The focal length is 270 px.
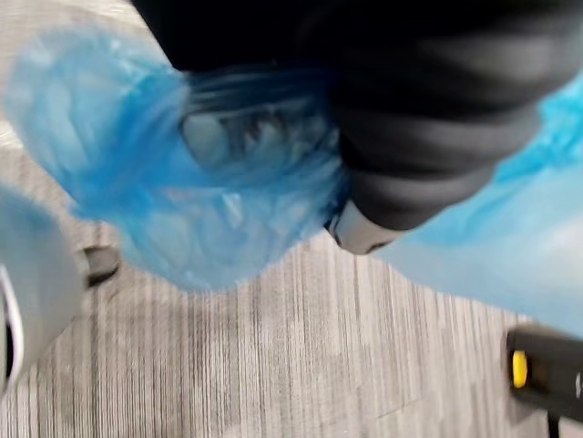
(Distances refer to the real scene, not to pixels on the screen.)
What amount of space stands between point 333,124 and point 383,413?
3.013 feet

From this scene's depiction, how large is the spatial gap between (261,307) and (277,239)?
0.548 metres

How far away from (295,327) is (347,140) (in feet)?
2.133

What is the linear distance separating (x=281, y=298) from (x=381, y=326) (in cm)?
34.3

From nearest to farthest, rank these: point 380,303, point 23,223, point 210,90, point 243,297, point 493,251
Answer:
point 210,90 → point 493,251 → point 23,223 → point 243,297 → point 380,303

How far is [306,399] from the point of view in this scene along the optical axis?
0.652 metres

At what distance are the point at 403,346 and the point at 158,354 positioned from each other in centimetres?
67.6

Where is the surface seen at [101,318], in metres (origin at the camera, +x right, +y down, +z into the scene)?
(-0.333, 0.156, 0.462)

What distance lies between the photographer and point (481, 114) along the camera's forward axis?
0.043 meters

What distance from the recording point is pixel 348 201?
83 millimetres

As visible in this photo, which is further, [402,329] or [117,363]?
[402,329]

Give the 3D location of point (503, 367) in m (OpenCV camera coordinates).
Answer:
(0.814, 0.568, 1.099)

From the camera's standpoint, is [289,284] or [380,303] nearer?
[289,284]

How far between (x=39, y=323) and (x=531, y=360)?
1.414 meters

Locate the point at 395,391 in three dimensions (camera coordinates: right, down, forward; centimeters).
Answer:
(28.0, 48.6, 80.4)

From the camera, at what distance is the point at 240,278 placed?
0.372ft

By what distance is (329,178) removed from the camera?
8.8cm

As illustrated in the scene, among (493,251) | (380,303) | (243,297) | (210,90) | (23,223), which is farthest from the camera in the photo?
(380,303)

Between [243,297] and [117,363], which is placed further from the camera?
[243,297]

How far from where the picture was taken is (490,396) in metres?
1.045

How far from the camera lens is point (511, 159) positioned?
77 mm

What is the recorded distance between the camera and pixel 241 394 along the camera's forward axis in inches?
22.57

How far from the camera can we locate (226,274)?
10.9 cm
